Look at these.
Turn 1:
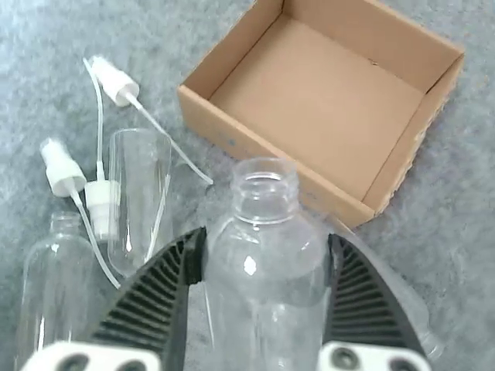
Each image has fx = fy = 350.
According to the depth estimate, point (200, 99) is 24 cm from the camera.
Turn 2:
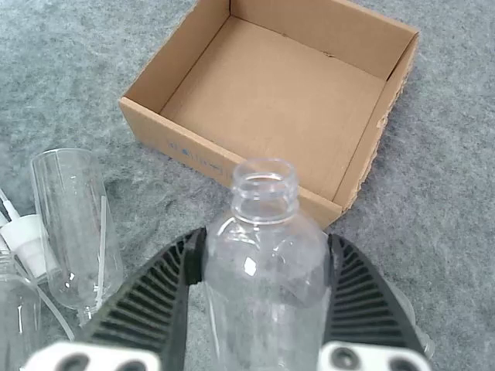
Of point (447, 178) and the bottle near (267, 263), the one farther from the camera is point (447, 178).
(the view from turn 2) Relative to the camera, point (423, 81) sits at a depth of 31 cm.
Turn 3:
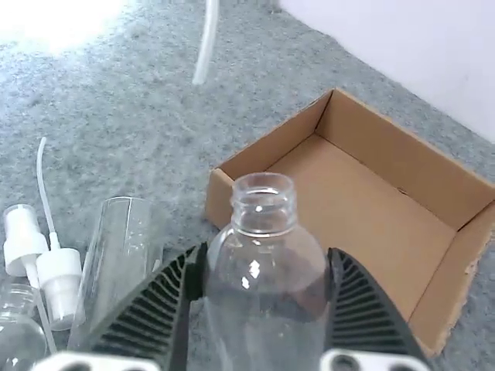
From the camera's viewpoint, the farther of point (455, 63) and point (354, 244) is point (455, 63).
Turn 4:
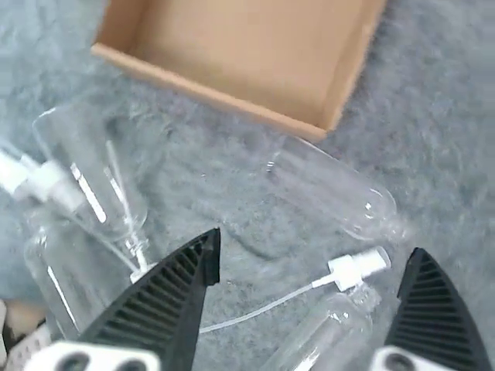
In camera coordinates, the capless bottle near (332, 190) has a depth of 27 cm.
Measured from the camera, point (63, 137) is 27 cm away.
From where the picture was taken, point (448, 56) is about 26 cm away.
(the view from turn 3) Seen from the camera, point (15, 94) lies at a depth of 30 cm.
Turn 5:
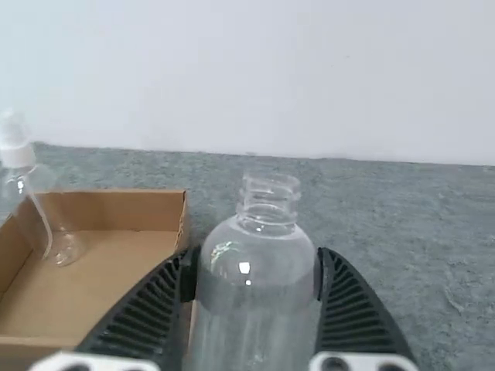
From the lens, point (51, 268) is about 33 cm away.
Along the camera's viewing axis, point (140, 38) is 40 cm out.
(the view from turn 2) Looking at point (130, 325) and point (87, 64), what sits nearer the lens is point (130, 325).
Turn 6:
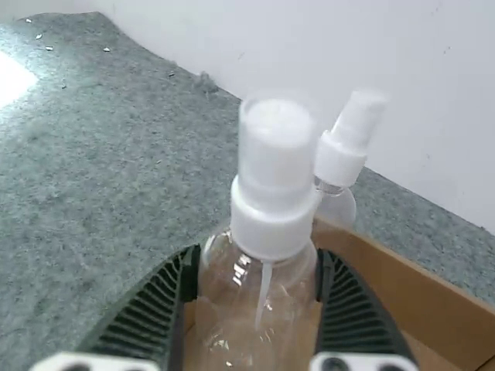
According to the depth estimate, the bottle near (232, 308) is 11 cm from the camera.
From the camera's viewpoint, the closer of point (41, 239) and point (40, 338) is point (40, 338).
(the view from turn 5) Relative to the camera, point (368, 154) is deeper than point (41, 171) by 19 cm.
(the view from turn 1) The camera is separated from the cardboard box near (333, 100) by 31 cm.
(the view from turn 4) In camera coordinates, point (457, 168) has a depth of 26 cm.
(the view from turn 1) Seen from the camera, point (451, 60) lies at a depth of 27 cm.
